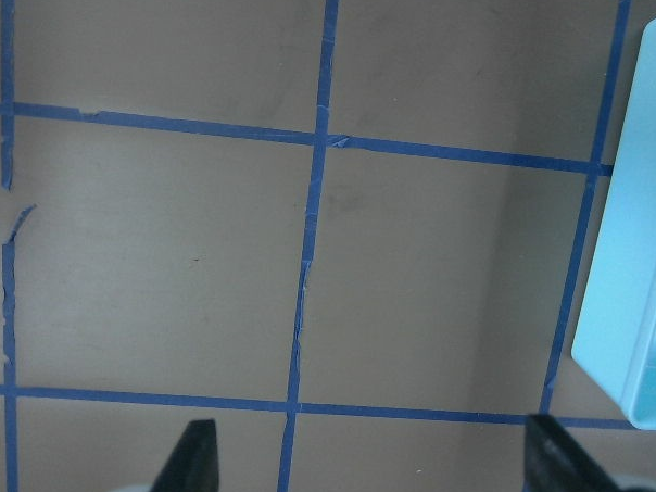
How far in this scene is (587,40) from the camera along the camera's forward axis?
0.41 metres

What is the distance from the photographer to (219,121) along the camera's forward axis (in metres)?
0.41

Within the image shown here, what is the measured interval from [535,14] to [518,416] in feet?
1.18

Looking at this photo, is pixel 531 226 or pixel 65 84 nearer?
pixel 65 84

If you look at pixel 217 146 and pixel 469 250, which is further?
pixel 469 250

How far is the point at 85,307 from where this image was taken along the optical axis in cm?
43.3

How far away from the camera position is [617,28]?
409 millimetres

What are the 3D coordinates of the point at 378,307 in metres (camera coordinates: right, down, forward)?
(0.045, 0.055, 0.448)

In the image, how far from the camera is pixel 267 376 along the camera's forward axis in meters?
0.46

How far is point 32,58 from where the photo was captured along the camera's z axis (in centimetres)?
38.9

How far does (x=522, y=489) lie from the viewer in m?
0.50

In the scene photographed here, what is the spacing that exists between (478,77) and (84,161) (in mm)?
329

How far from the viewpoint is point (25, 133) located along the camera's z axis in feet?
1.31

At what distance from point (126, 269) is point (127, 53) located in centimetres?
17.5

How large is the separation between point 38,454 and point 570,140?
0.55 metres

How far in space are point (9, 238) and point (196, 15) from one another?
23.7 cm

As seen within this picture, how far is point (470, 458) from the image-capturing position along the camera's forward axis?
1.594 feet

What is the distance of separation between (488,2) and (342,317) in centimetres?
28.8

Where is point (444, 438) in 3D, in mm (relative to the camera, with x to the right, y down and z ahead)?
(112, 184, 479)

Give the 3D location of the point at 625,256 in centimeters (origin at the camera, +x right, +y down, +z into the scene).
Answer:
(23.9, 0.9, 39.9)
